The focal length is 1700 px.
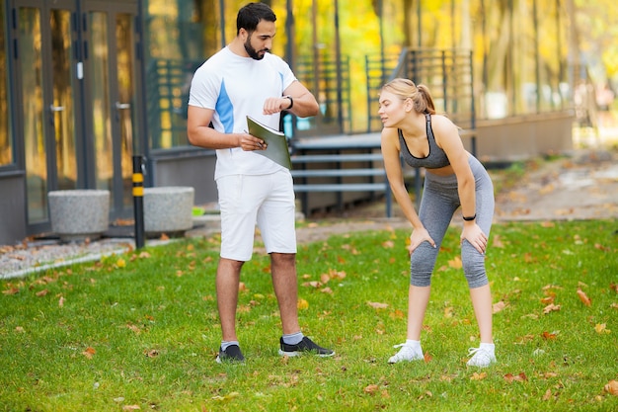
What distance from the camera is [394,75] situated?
2403 centimetres

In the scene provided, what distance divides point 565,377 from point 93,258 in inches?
302

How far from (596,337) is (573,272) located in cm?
347

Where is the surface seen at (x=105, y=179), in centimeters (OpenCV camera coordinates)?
(-249, -33, 2080)

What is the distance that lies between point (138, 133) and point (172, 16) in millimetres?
1953

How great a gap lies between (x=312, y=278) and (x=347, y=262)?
1223 millimetres

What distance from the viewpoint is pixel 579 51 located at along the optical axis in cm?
6293

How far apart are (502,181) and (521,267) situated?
17961 mm

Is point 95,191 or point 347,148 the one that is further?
point 347,148

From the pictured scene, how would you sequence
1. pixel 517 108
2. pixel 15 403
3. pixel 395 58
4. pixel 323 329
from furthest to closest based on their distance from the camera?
pixel 517 108 > pixel 395 58 > pixel 323 329 > pixel 15 403

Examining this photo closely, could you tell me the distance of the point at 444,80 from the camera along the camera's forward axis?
2685 centimetres

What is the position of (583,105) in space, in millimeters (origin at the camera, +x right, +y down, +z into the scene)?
(9049, -3314, 55947)

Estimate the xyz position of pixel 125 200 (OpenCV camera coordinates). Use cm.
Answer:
(-231, -7, 2143)

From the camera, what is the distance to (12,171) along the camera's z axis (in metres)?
17.9

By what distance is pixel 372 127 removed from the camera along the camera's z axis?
29241 millimetres

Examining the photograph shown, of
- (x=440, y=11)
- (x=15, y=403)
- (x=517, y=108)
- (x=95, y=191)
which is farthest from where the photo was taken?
(x=517, y=108)

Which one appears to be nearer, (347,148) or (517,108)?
(347,148)

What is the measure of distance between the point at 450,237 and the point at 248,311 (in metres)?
5.52

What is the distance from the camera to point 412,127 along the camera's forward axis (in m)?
8.62

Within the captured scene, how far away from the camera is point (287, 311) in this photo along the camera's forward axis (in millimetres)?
9474

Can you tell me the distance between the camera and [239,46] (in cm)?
898

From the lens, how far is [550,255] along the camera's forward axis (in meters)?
14.6

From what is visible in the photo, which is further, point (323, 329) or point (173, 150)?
point (173, 150)
